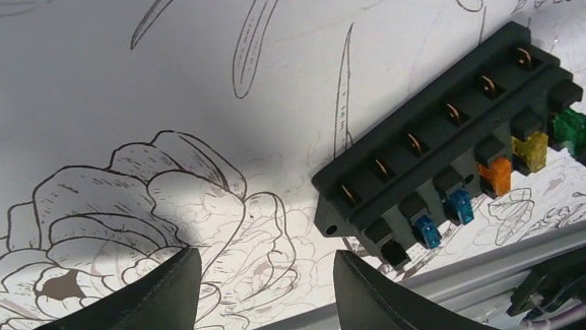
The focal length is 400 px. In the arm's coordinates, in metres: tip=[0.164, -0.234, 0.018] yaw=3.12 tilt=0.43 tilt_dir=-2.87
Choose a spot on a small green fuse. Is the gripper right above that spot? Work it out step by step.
Small green fuse: pixel (571, 125)
Where the gripper would land: (240, 230)
Offset right in the picture ≈ 0.110 m
Offset up in the picture ≈ 0.042 m
Picture right, in the arm's axes = (cos(yaw), sin(yaw)) = (cos(3.12), sin(3.12)) = (-1.000, 0.022)
Picture up, in the arm's axes = (-sin(yaw), cos(yaw)) = (-0.022, -1.000)
Move = offset right × picture right + offset up × picture up = 0.110 × (-1.000, 0.022) + 0.042 × (-0.022, -1.000) = (-0.111, -0.040) m
Target = tip + move = (0.164, -0.234) + (-0.111, -0.040) = (0.053, -0.274) m
Distance to move = √((-0.111)² + (-0.040)²) = 0.118 m
Lined up (within 0.02 m)? 0.118 ≥ 0.02, so no
